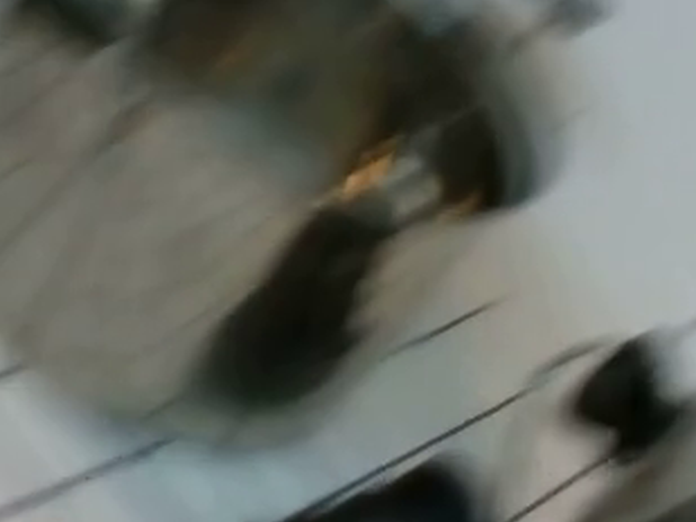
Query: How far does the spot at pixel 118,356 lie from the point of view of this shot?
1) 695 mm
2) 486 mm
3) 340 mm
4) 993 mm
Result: 2
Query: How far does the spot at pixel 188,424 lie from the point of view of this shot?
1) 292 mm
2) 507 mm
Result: 2
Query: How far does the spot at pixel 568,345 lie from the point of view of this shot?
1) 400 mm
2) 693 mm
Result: 2
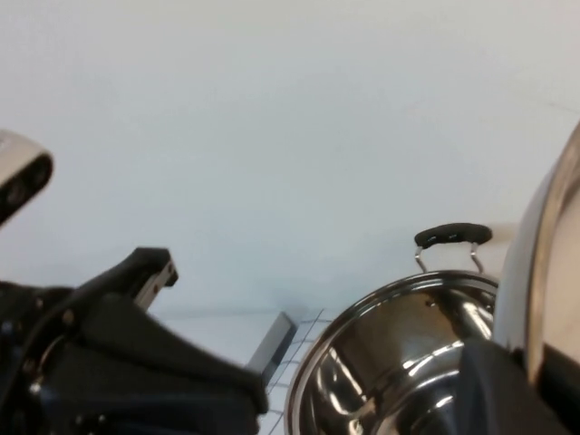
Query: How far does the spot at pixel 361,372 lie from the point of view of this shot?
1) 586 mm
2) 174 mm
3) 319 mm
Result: 1
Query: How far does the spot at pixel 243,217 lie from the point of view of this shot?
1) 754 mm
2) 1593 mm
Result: 1
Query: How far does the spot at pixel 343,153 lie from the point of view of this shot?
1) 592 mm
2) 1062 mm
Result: 1
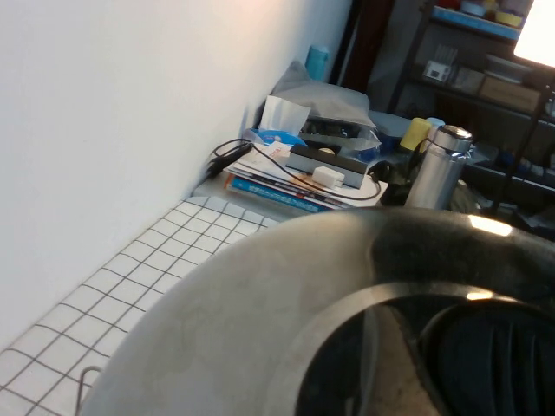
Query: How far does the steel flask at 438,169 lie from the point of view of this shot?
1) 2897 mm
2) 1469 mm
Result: 2
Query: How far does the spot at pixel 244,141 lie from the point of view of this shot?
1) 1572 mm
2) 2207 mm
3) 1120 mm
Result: 1
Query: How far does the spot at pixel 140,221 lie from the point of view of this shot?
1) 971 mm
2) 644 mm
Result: 1
